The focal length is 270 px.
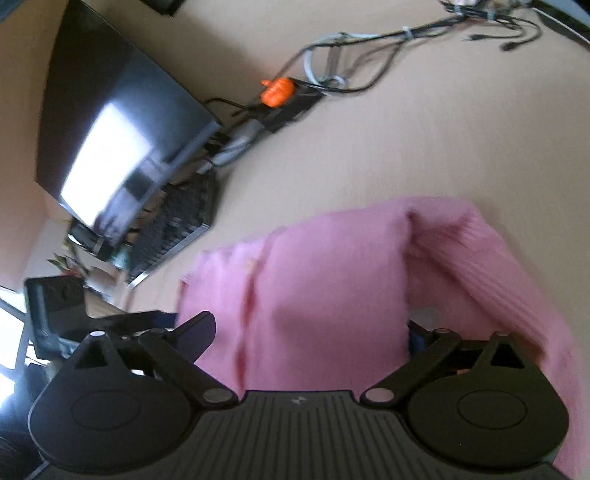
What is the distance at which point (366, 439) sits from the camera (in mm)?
43

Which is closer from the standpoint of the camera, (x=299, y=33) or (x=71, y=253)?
(x=299, y=33)

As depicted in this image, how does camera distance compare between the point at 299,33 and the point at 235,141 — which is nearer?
the point at 299,33

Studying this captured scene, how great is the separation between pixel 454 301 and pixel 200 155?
58.5 cm

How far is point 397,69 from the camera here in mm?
296

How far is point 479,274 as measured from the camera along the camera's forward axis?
4.82 inches

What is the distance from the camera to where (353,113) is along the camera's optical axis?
0.31 metres

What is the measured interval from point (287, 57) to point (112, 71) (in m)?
0.30

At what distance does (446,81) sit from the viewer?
226mm

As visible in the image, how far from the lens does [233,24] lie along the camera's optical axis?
1.079 ft

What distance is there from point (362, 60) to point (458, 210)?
37.0 cm

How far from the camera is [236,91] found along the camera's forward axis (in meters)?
0.46

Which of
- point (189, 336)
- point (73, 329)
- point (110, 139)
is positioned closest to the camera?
point (189, 336)

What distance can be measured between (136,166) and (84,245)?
621 mm

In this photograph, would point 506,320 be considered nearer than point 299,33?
Yes

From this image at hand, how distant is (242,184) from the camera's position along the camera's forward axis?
17.03 inches

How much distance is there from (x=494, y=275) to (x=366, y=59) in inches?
15.64

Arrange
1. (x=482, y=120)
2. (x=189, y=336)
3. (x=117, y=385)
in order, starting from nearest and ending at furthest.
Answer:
(x=117, y=385) → (x=189, y=336) → (x=482, y=120)

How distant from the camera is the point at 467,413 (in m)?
0.04

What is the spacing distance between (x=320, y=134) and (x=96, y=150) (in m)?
0.49

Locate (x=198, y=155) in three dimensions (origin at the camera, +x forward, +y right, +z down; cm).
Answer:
(56.5, -22.8, -21.9)

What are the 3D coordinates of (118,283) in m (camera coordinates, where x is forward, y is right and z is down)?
(0.833, -0.650, 0.109)

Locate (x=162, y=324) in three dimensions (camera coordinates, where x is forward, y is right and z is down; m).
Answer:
(0.273, -0.152, 0.079)
